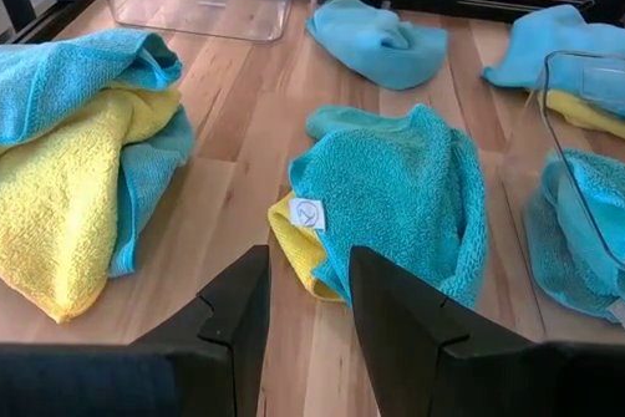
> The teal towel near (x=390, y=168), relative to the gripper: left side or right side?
Right for the teal towel near (x=390, y=168).
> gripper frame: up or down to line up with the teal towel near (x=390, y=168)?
It's down in the gripper's frame.
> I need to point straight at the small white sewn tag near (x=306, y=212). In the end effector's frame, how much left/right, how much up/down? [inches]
Move 0.4 in right and 2.0 in down.
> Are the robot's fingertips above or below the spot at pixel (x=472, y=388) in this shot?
In the shot, the robot's fingertips are above the spot at pixel (x=472, y=388).
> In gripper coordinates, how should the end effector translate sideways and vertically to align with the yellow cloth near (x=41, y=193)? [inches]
Move 6.5 in left and 1.2 in down.
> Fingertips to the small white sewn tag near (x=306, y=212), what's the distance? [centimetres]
Close to 17.0 cm.
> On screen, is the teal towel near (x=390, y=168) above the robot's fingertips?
Yes.
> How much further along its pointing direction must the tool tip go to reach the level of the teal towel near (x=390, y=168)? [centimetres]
I'd say 17.4 cm.
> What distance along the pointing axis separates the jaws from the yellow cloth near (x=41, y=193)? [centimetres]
Close to 14.9 cm.
